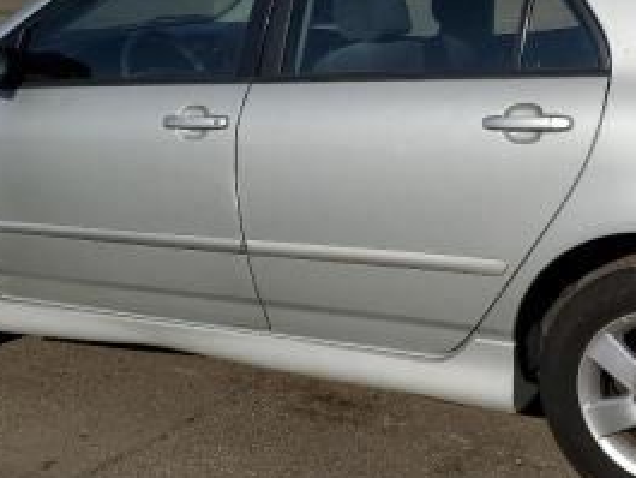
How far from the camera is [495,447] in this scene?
3.84 meters

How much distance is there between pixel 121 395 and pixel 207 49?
1215 millimetres

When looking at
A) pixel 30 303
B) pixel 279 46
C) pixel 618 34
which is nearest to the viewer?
pixel 618 34

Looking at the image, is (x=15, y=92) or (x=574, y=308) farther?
(x=15, y=92)

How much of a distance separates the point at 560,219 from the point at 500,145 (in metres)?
0.25

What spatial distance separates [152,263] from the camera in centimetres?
404

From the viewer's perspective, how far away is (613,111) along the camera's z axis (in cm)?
314

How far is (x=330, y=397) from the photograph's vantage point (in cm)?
429

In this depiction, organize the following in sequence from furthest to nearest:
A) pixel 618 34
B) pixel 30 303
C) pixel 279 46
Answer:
pixel 30 303 > pixel 279 46 > pixel 618 34

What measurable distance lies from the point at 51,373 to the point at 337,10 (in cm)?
175

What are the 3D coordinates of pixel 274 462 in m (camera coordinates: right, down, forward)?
(-0.12, 0.64, 3.85)

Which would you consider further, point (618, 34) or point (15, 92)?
point (15, 92)

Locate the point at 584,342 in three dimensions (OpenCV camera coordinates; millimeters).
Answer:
(677, 263, 3279)

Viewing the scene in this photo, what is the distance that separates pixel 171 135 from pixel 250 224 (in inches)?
14.5

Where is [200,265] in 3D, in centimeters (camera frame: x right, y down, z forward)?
(-35, 8, 394)

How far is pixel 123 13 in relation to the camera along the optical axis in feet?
14.2

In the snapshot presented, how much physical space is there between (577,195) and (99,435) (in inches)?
69.1

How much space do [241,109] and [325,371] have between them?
797mm

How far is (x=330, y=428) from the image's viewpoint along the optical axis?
4.05 meters

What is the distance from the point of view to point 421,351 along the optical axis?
363cm

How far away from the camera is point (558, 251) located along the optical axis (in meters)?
3.26

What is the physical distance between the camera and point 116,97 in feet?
13.3
